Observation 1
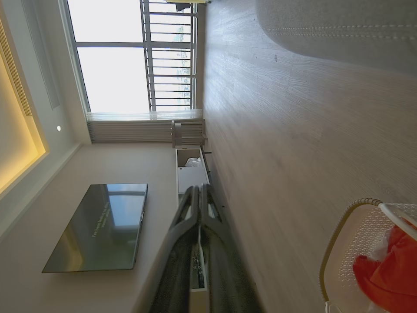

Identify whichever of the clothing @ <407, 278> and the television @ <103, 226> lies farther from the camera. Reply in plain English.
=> When the clothing @ <407, 278> and the television @ <103, 226> are compared by camera distance, the farther is the television.
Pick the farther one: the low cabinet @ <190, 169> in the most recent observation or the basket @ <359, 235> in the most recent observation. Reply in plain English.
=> Between the low cabinet @ <190, 169> in the most recent observation and the basket @ <359, 235> in the most recent observation, the greater distance from the camera belongs to the low cabinet.
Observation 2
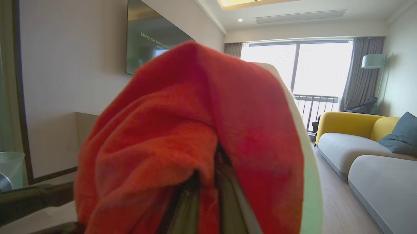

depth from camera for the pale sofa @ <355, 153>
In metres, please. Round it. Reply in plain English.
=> The range from the camera to the pale sofa @ <355, 153> is 1.3 metres.
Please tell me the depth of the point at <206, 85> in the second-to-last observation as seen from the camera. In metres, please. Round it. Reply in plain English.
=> The camera is separated from the point at <206, 85> in the second-to-last observation by 3.1 metres.
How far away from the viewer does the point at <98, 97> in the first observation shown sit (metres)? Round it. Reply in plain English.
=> The range from the camera to the point at <98, 97> in the first observation shown is 3.5 metres.
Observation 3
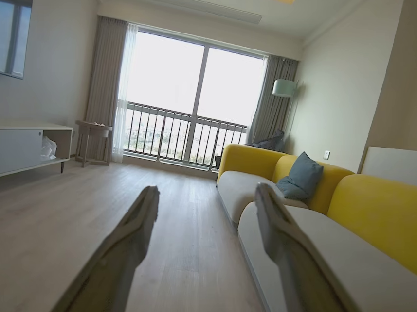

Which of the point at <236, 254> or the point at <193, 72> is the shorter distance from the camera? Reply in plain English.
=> Comparing how far the point at <236, 254> and the point at <193, 72> are from the camera, the nearer is the point at <236, 254>.
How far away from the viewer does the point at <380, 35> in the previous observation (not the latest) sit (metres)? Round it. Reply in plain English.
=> Seen from the camera, the point at <380, 35> in the previous observation (not the latest) lies at a depth of 2.5 metres.
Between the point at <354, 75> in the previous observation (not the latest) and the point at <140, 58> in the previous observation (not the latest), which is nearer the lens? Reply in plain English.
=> Of the point at <140, 58> in the previous observation (not the latest) and the point at <354, 75> in the previous observation (not the latest), the lower depth value goes to the point at <140, 58> in the previous observation (not the latest).
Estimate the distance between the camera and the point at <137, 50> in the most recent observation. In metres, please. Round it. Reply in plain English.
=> The range from the camera to the point at <137, 50> in the most recent observation is 3.4 metres.
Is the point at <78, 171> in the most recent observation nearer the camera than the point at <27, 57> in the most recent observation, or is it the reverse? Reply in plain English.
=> Between the point at <78, 171> in the most recent observation and the point at <27, 57> in the most recent observation, the one that comes first in depth is the point at <27, 57> in the most recent observation.
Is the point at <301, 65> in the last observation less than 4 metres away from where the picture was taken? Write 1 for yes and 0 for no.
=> 1
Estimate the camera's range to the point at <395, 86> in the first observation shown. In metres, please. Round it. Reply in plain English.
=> The distance between the lens and the point at <395, 86> in the first observation shown is 0.5 metres.
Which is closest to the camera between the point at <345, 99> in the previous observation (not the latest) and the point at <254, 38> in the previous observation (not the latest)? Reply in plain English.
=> Comparing the point at <345, 99> in the previous observation (not the latest) and the point at <254, 38> in the previous observation (not the latest), the smaller distance from the camera belongs to the point at <345, 99> in the previous observation (not the latest).
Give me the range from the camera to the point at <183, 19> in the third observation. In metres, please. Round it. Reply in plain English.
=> Measured from the camera, the point at <183, 19> in the third observation is 3.2 metres away.
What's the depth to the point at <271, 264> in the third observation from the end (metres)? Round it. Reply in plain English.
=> The point at <271, 264> in the third observation from the end has a depth from the camera of 1.2 metres.
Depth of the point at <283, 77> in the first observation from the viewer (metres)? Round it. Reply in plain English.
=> By my estimate, the point at <283, 77> in the first observation is 0.9 metres from the camera.
